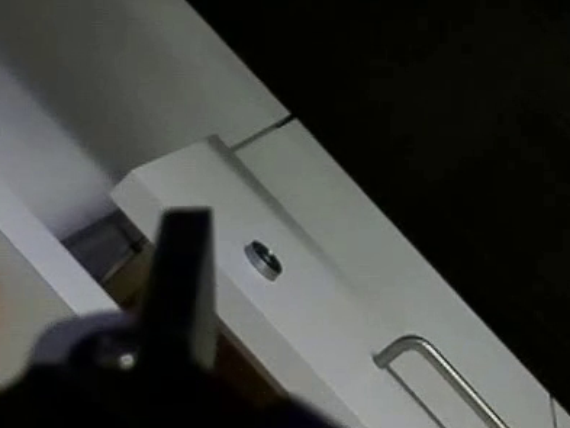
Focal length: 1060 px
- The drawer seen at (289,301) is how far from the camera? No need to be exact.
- about 57 centimeters
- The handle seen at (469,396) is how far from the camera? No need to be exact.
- about 61 centimeters
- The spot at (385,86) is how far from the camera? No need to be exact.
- about 130 centimeters
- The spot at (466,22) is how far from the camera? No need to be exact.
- about 127 centimeters
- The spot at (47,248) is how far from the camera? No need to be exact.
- about 51 centimeters
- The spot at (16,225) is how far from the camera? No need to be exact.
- about 50 centimeters
